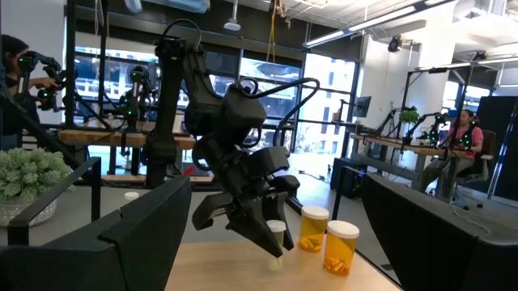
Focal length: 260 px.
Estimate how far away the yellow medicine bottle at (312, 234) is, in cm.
44.5
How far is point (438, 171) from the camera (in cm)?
331.5
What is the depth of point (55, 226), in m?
0.473
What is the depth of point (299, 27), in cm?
443.0
